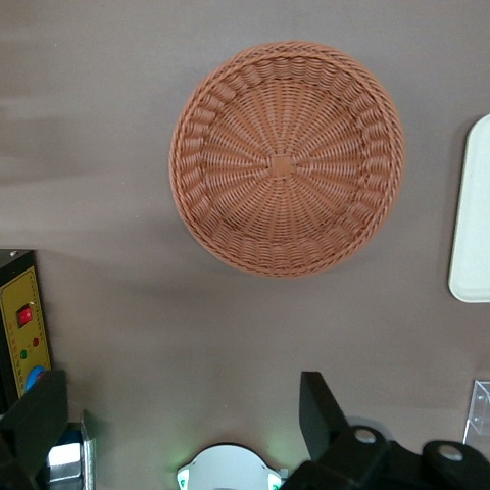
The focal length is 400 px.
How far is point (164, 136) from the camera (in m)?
0.552
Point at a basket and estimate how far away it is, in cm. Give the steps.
Location: (287, 152)
Opposite edges: (286, 42), (286, 276)
Span in the image = 276 - 42 = 234 px
Actual span ~ 29.0 cm
Depth = focal length * actual span / span in the image = 400 * 29.0 / 234 = 49.6 cm
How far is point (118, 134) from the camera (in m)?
0.556
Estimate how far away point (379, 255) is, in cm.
57.8
